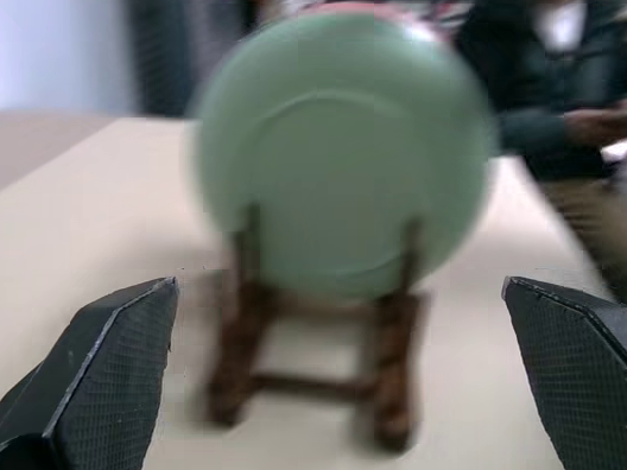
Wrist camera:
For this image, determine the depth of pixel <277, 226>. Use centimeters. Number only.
30
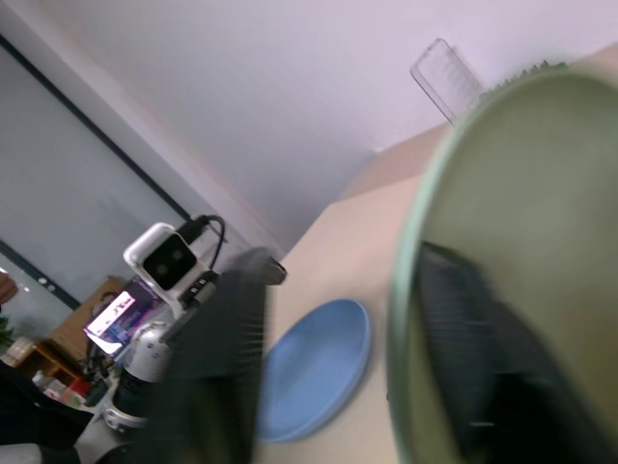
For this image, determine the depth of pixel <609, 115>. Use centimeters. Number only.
12
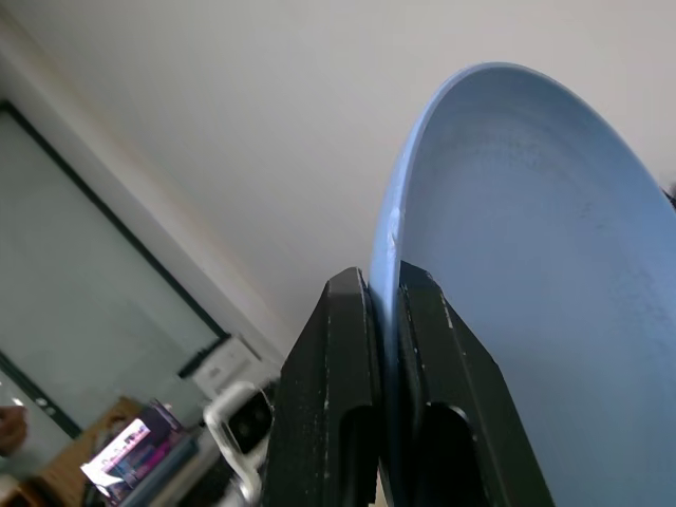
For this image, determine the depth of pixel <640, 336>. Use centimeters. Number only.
18
